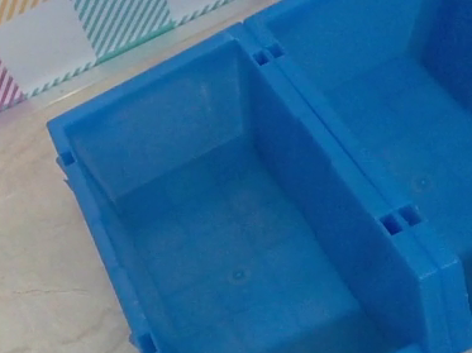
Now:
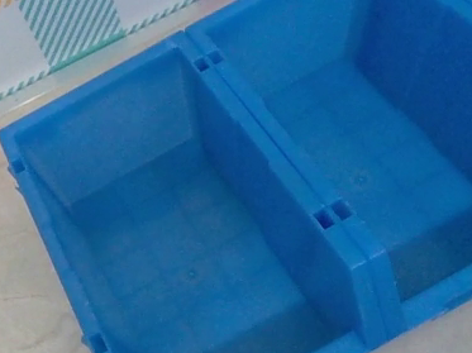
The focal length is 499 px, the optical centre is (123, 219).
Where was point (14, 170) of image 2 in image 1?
[63, 161]
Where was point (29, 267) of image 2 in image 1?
[72, 261]
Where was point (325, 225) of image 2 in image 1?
[393, 231]
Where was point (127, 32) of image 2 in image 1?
[176, 24]
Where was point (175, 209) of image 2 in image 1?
[223, 207]
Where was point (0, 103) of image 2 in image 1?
[45, 93]
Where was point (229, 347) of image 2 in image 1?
[277, 352]
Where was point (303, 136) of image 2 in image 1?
[361, 135]
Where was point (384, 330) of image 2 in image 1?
[450, 345]
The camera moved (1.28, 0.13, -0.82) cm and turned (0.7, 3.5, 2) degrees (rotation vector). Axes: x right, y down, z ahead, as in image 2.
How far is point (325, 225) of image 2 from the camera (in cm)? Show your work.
In image 1: (393, 231)
Lens distortion: small
With the camera's turn undone = (393, 231) rotated by (-0.7, -3.5, -2) degrees = (355, 228)
Parallax in x = 355 − 325 = 30 px
Pixels from centre = 355 − 123 = 232 px
Depth = (focal length × move right − pixels from centre × move ahead) ÷ parallax = (499 × 1.28 − 232 × (-0.82)) ÷ 30 = (638.72 − (-190.24)) ÷ 30 = 828.96 ÷ 30 = 27.6 cm
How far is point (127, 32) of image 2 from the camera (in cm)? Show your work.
In image 1: (176, 24)
Lens distortion: small
With the camera's turn undone = (176, 24) rotated by (-0.7, -3.5, -2) degrees = (139, 31)
Parallax in x = 139 − 127 = 12 px
Pixels from centre = 139 − 123 = 16 px
Depth = (focal length × move right − pixels from centre × move ahead) ÷ parallax = (499 × 1.28 − 16 × (-0.82)) ÷ 12 = (638.72 − (-13.12)) ÷ 12 = 651.84 ÷ 12 = 54.3 cm
